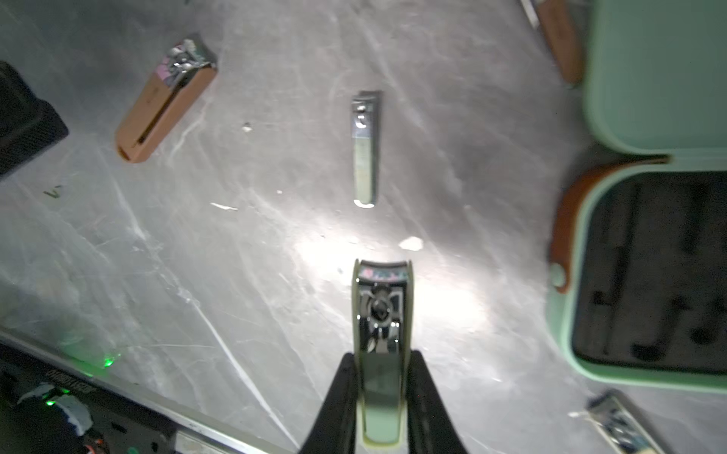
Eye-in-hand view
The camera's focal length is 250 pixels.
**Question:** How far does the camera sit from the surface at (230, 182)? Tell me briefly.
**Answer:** It's about 16.3 cm away.

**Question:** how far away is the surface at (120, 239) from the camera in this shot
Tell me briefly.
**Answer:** Around 18.7 cm.

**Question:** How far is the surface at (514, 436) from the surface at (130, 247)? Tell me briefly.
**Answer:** approx 29.6 cm

